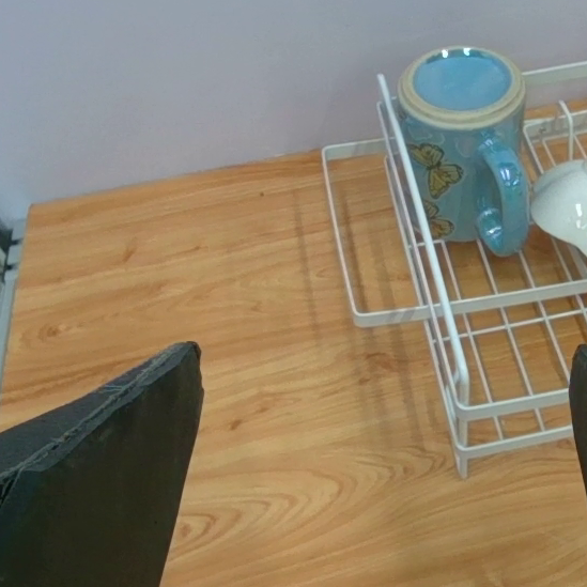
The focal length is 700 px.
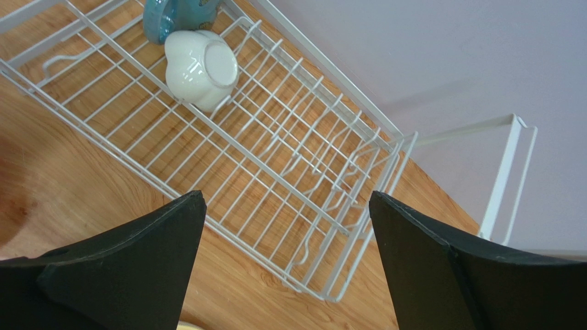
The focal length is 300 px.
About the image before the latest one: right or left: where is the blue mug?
Right
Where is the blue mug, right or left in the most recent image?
Left
